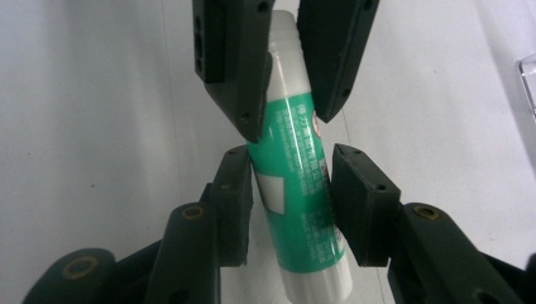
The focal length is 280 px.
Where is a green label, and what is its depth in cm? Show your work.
Location: (287, 153)
Edges: (275, 102), (312, 271)
Size in pixels = sqrt((312 - 275)^2 + (271 - 102)^2) = 173 px
True size: about 4.9 cm
Distance = focal length * true size / size in pixels = 280 * 4.9 / 173 = 7.9 cm
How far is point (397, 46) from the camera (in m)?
0.18
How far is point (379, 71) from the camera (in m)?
0.17
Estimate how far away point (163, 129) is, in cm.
12.4
